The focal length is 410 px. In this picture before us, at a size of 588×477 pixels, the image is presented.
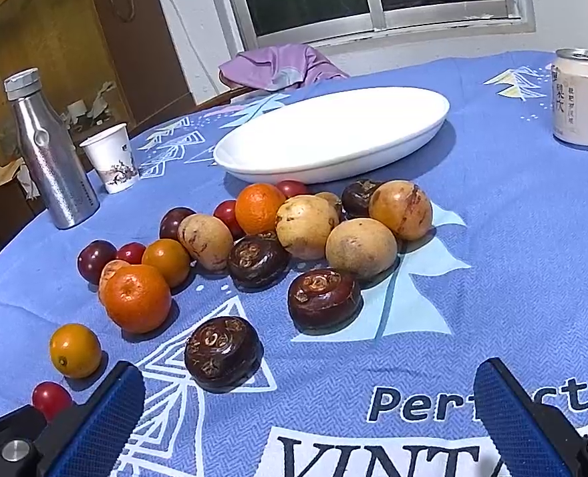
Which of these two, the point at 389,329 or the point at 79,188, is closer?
the point at 389,329

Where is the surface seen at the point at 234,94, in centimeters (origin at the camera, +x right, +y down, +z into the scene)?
(-20.6, -49.2, 133.8)

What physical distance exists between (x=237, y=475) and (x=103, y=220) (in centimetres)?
40.1

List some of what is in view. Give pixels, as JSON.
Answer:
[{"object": "dark brown water chestnut", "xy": [223, 352]}]

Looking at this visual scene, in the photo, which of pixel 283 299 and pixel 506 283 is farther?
pixel 283 299

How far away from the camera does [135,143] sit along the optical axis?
0.762 meters

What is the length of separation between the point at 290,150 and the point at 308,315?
0.282 meters

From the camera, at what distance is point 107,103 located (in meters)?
1.371

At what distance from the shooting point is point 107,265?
0.986ft

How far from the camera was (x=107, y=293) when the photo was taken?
0.259 metres

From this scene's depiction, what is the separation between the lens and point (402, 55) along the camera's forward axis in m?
1.385

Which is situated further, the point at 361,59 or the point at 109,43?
the point at 361,59

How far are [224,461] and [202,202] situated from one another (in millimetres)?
302

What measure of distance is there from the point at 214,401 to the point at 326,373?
62 millimetres

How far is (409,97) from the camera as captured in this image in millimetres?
470

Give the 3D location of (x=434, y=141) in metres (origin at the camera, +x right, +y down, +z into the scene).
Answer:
(0.147, -0.104, 0.408)

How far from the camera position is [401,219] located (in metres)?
0.254

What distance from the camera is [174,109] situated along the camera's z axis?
1.518 m
